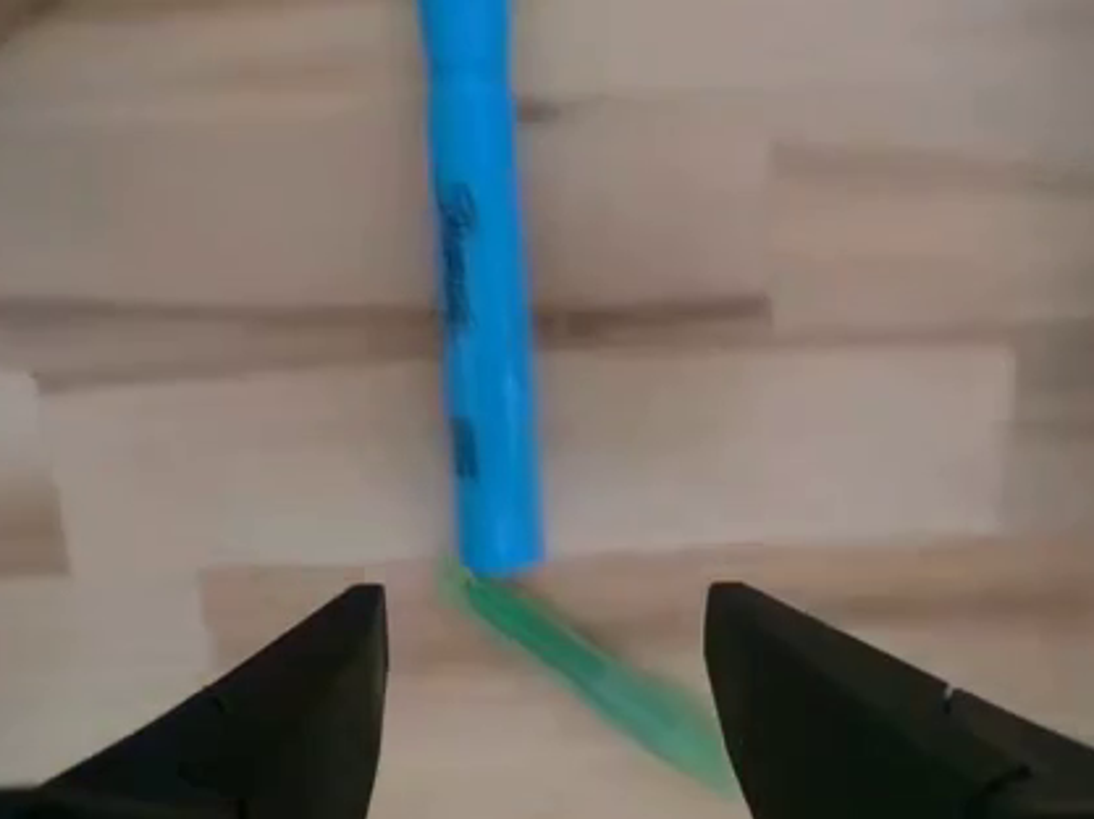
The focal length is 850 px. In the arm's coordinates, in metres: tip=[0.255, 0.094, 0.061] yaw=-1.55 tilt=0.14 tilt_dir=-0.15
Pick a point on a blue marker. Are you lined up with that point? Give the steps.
Blue marker: at (473, 77)
Where the gripper would land: (523, 517)
Offset right in the picture ≈ -0.008 m
Offset up in the picture ≈ 0.080 m
Picture right, in the arm's axes = (cos(yaw), sin(yaw)) = (cos(-1.55), sin(-1.55)) = (0.021, -1.000)
Picture up, in the arm's axes = (-sin(yaw), cos(yaw)) = (1.000, 0.021)
Move = offset right · picture right + offset up · picture up = -0.008 · (0.021, -1.000) + 0.080 · (1.000, 0.021) = (0.080, 0.010) m
Target = tip + move = (0.255, 0.094) + (0.080, 0.010) = (0.335, 0.104) m
Length of the move = √(0.080² + 0.010²) = 0.081 m
Lined up (within 0.02 m)? 0.081 ≥ 0.02, so no
